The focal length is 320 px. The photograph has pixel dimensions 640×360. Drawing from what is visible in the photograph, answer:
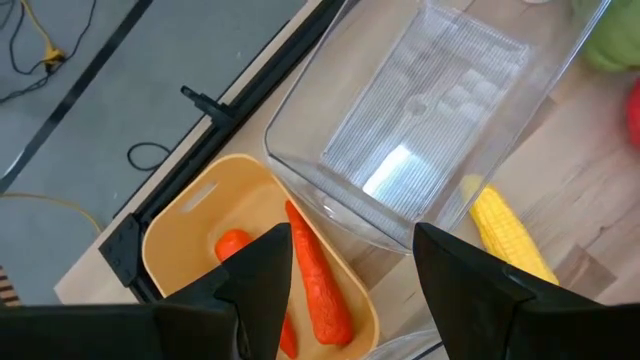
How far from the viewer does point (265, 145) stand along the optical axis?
0.273 m

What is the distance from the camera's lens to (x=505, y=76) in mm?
311

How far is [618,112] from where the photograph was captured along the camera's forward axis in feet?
0.937

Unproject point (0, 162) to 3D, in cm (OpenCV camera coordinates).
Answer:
(-168.5, -11.4, 167.8)

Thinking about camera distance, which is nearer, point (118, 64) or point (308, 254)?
point (308, 254)

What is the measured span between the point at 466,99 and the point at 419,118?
48 mm

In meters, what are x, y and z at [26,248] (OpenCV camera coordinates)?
(-1.459, 0.316, 1.578)

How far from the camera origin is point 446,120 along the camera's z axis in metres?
0.321

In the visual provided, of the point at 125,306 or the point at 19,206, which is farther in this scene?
the point at 19,206

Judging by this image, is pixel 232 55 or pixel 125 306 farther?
pixel 232 55

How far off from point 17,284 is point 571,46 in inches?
87.68

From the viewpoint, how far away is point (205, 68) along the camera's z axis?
141.4 cm

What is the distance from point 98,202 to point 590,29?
177.3cm

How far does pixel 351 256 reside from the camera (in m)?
0.332

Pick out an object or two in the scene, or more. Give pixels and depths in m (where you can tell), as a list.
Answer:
- clear basket [420,110]
- orange basket [190,216]: 0.323 m

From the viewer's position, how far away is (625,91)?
28.6cm

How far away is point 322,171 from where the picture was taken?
1.125 feet

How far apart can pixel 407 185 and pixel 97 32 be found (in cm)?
191.0
